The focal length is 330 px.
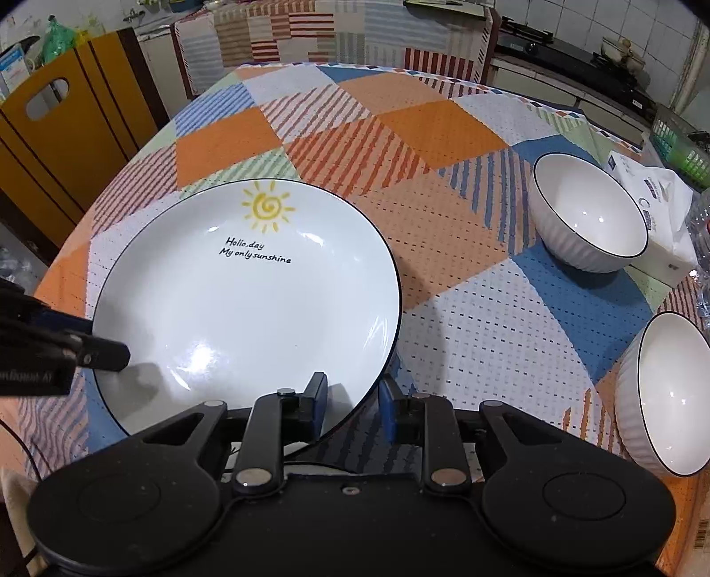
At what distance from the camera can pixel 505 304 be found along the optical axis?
228 mm

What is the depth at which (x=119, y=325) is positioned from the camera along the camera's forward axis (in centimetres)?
18.2

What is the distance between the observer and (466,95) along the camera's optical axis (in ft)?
1.253

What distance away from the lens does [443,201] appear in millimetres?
278

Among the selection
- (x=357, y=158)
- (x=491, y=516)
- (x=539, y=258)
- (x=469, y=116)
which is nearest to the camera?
(x=491, y=516)

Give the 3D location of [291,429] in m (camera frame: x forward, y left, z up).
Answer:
(0.094, 0.018, -0.036)

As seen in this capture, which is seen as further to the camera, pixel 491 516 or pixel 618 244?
pixel 618 244

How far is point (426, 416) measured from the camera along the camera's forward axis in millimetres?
84

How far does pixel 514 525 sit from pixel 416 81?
20.73 inches

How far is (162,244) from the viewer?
0.217 meters

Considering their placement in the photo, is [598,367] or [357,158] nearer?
[598,367]

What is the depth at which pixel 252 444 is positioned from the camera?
6.8cm

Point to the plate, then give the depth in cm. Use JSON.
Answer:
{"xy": [248, 311], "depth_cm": 20.9}

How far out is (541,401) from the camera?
0.629ft

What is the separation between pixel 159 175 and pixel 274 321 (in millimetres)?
270

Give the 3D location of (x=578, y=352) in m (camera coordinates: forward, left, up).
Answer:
(0.206, -0.171, -0.032)

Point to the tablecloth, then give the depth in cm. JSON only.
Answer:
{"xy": [444, 249], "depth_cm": 25.2}

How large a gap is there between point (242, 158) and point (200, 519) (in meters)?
0.355
